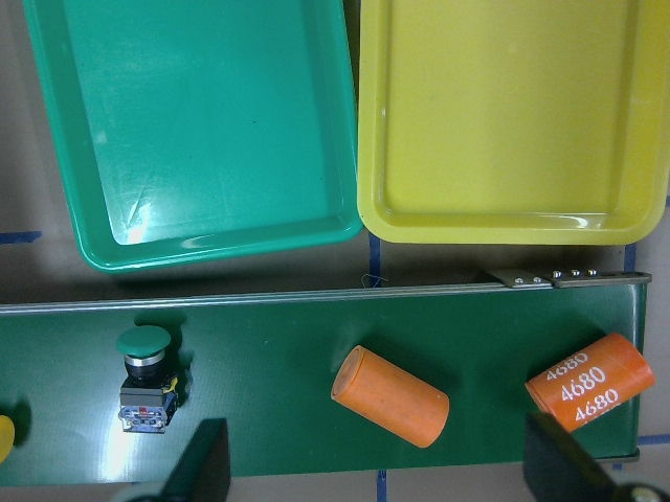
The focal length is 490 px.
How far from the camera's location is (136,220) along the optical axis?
43.2 centimetres

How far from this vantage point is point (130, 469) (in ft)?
1.313

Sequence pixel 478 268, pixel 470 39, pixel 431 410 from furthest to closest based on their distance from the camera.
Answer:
pixel 478 268 → pixel 470 39 → pixel 431 410

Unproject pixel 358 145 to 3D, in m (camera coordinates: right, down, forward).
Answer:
(0.018, -0.086, 0.399)

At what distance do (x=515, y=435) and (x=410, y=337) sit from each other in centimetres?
12.3

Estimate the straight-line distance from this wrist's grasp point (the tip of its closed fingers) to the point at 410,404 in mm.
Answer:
220

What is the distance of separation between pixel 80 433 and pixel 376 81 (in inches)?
14.63

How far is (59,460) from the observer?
397 millimetres

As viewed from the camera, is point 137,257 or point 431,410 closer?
point 431,410

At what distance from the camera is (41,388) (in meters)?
0.385

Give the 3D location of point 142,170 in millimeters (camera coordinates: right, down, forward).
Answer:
(-169, -70, 424)

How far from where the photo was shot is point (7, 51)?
0.407 metres

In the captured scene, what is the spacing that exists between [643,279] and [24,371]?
19.41 inches

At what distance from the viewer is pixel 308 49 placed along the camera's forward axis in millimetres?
409

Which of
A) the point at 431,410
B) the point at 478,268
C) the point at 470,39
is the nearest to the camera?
the point at 431,410

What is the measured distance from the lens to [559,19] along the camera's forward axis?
1.341ft

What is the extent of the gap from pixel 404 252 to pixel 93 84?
30.5 cm

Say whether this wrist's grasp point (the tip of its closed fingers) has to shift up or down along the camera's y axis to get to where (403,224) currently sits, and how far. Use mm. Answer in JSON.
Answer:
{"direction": "up", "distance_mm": 80}

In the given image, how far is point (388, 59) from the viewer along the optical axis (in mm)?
409

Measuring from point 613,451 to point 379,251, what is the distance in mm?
259

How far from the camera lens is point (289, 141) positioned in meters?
0.423

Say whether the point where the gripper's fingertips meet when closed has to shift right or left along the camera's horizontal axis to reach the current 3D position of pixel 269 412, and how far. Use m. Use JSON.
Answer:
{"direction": "left", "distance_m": 0.066}

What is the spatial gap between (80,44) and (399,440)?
42.2 centimetres

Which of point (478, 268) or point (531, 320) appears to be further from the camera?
point (478, 268)

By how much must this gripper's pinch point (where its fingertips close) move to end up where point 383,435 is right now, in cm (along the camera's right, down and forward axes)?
(2.6, 9.4, 23.9)

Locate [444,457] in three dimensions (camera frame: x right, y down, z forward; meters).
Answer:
(0.089, 0.171, 0.403)
